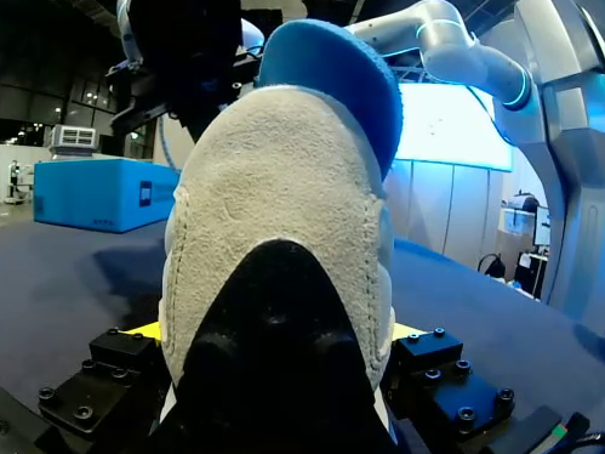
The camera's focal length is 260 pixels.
how far away is pixel 355,172 from the camera in this shot
Roughly is fine.
3 inches
Please report the distance between the lens and pixel 118,211. Roughly is fine.
15 inches
Distance of pixel 478,103 relative to pixel 439,176? Roughly is fine.
33 inches
